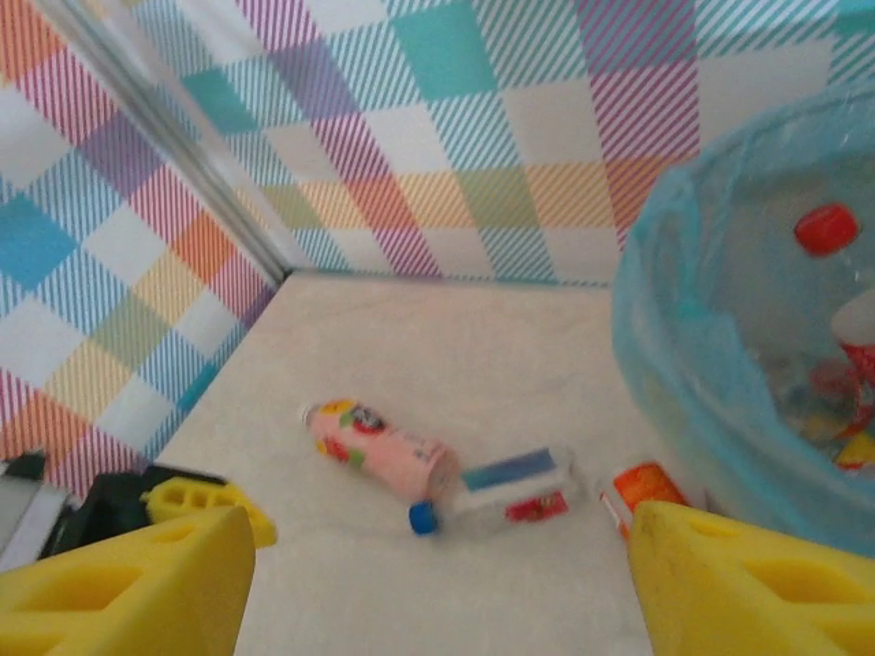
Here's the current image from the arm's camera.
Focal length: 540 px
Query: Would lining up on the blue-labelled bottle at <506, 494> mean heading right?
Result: yes
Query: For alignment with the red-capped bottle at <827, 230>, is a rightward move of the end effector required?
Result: yes
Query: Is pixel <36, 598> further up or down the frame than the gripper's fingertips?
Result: down
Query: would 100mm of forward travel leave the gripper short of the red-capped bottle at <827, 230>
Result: yes
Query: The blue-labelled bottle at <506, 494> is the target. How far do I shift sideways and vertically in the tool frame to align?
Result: right: 63mm, down: 265mm
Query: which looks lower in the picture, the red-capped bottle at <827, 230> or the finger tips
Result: the finger tips
